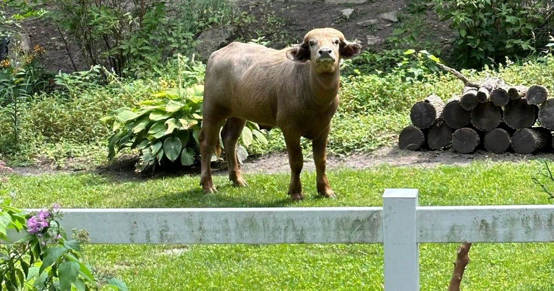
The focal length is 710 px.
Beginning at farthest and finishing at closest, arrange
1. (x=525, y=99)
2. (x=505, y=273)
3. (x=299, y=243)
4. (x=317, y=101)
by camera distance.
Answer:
(x=525, y=99)
(x=317, y=101)
(x=505, y=273)
(x=299, y=243)

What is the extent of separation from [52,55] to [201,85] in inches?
303

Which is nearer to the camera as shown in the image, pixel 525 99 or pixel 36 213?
pixel 36 213

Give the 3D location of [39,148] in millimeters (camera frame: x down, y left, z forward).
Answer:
(53, 4207, 12609)

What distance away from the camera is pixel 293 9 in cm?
1852

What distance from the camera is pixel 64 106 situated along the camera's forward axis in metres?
13.8

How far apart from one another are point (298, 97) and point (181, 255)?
2384 millimetres

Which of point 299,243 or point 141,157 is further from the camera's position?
point 141,157

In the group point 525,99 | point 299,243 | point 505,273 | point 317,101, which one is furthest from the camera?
point 525,99

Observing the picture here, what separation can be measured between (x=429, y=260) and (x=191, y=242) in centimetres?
298

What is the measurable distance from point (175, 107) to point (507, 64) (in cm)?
643

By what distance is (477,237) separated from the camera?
3432 mm

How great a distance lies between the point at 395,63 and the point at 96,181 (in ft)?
25.8

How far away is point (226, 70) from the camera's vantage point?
9.02m

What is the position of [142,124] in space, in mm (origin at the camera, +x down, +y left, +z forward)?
(-311, 2037, 10797)

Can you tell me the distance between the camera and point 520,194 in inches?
304

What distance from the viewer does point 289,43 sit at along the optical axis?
55.6 ft

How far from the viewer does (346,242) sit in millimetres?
3602

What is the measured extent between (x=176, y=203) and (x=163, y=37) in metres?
8.47

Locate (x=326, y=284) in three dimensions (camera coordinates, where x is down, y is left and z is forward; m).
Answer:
(1.12, -0.40, 5.72)

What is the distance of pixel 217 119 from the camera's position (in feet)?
30.2

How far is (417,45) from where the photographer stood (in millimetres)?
15625
